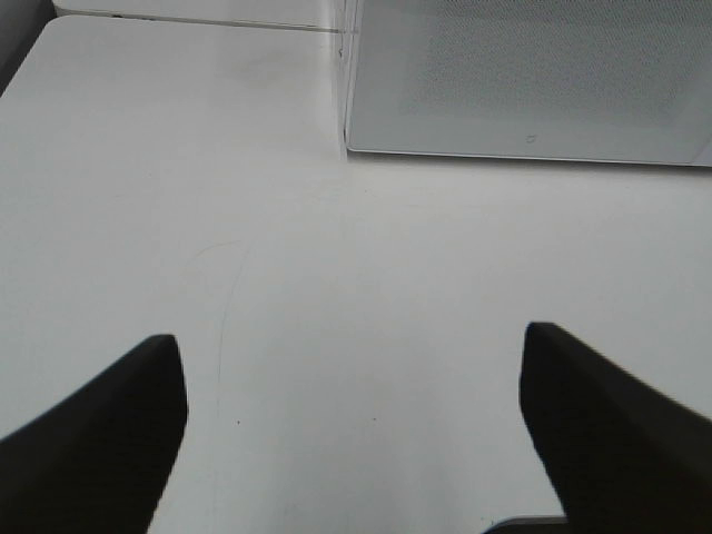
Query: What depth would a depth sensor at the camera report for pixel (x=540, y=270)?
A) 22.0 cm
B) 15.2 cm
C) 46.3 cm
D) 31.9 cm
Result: C
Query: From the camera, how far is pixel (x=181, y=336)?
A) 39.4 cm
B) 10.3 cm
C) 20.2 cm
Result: A
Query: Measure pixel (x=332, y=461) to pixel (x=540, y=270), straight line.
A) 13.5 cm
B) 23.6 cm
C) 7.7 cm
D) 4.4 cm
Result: B
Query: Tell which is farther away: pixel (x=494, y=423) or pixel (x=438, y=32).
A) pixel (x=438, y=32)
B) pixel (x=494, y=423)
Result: A
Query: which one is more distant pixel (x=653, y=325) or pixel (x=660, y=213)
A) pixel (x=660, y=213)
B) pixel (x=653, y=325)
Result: A
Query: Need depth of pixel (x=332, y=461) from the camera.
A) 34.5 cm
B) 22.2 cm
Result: A
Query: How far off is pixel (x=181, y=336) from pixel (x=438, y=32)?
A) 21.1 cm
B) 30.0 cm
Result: B
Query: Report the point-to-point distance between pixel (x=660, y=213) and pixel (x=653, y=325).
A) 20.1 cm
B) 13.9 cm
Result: B
